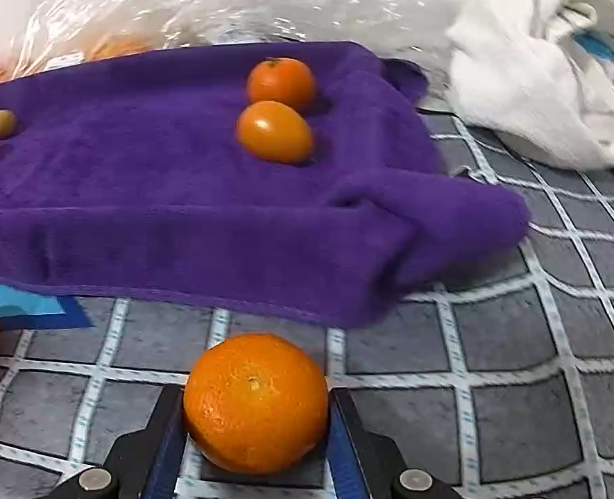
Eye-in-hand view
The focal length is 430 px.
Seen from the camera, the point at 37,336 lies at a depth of 15 cm.
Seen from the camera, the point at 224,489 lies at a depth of 11 cm.
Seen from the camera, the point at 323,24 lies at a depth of 35 cm.
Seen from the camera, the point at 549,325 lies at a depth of 14 cm.
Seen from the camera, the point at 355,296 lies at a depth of 14 cm.
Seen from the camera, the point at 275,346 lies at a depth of 11 cm.
